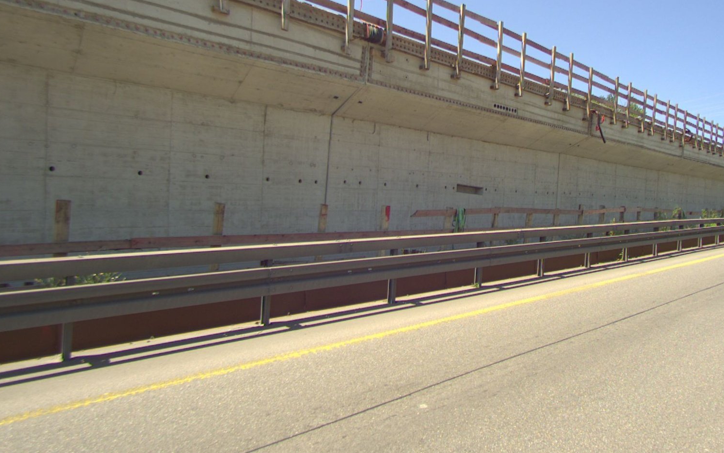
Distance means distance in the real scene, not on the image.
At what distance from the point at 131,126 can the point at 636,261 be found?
37.1 ft

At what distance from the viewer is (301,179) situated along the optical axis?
33.3 ft

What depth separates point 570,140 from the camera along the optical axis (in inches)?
624

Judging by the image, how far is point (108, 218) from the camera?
8049 mm

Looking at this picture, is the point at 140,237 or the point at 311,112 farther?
the point at 311,112

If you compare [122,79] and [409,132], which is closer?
[122,79]

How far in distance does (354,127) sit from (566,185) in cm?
986

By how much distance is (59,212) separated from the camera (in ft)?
25.0

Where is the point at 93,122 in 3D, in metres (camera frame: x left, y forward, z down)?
(4.22, 7.77, -1.59)

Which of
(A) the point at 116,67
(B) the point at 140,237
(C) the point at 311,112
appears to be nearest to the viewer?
(B) the point at 140,237

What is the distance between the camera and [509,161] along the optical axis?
14.7 metres

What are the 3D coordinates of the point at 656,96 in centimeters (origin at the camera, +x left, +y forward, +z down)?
(-1235, 1906, -522)

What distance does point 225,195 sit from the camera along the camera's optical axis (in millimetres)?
9203

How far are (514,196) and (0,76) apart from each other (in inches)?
505

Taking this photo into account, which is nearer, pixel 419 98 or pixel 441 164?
pixel 419 98

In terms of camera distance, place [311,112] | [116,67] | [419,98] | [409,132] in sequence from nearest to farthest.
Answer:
[116,67], [311,112], [419,98], [409,132]

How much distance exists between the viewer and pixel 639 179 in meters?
21.3

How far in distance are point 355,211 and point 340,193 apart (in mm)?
626

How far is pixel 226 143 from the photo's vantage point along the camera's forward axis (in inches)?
358

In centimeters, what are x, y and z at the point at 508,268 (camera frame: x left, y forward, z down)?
(-305, 982, 85)

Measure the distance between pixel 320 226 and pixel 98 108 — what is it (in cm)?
467

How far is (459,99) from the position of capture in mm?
11515

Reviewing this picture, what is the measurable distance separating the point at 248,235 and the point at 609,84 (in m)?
14.3
